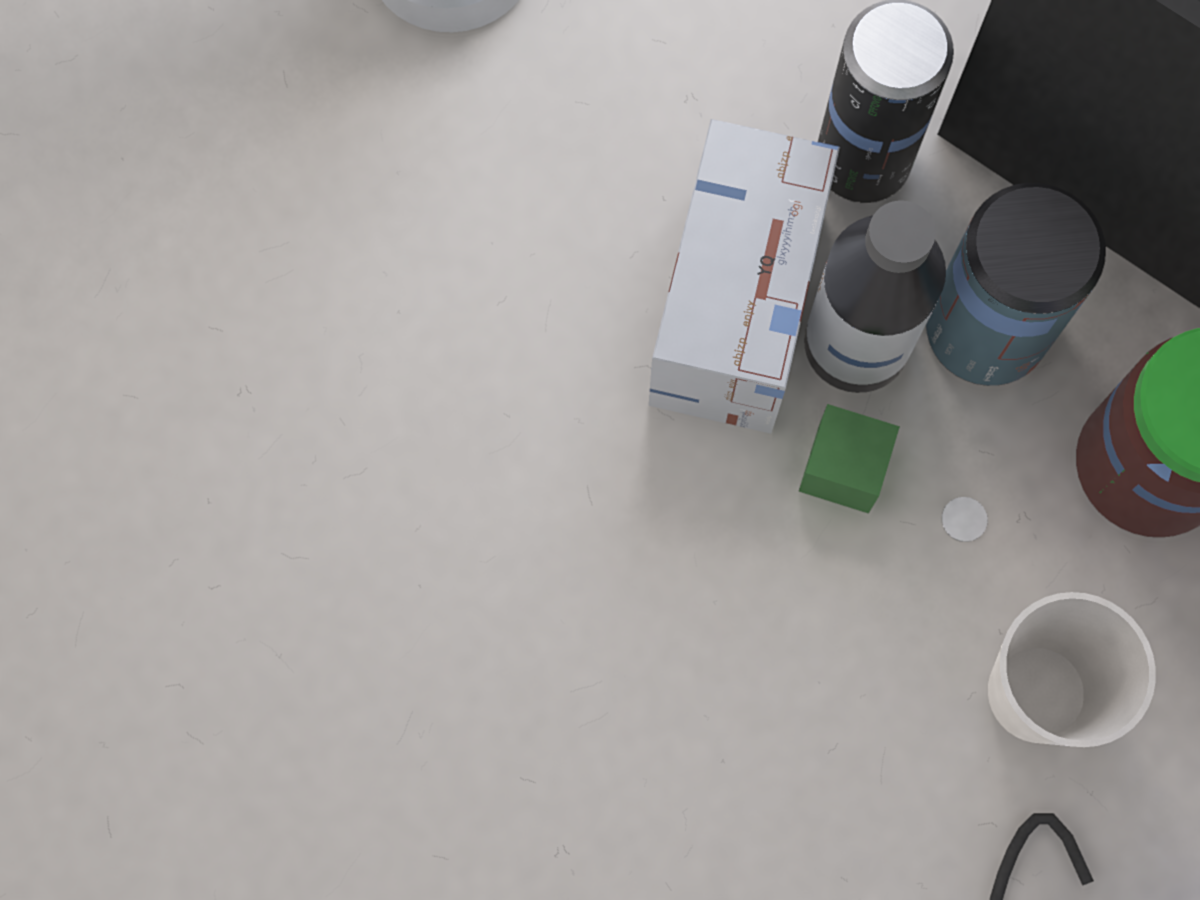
estimated 3D distance, the can located at <1015, 282> to the cup located at <1072, 672> (inches) = 8.2
depth at the coin located at <964, 519> (inches) = 37.5
point <659, 378> distance from lens (inches) = 36.2
